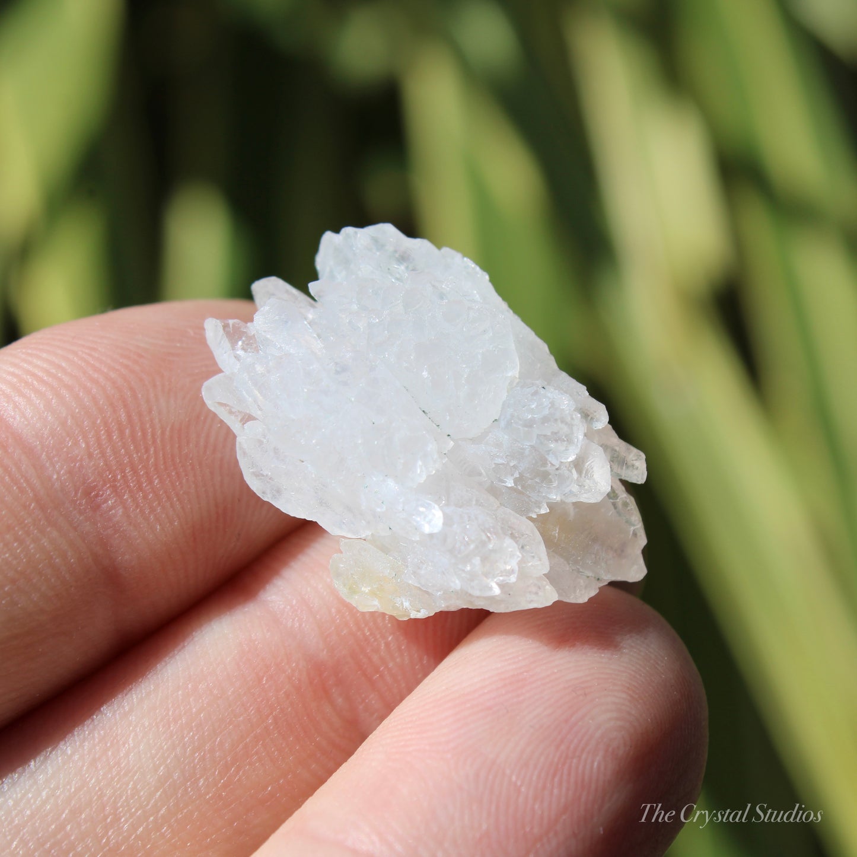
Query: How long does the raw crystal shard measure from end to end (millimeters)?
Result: ~30 millimetres
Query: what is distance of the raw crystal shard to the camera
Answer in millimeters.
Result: ~81 millimetres
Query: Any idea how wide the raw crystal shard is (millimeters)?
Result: ~20 millimetres
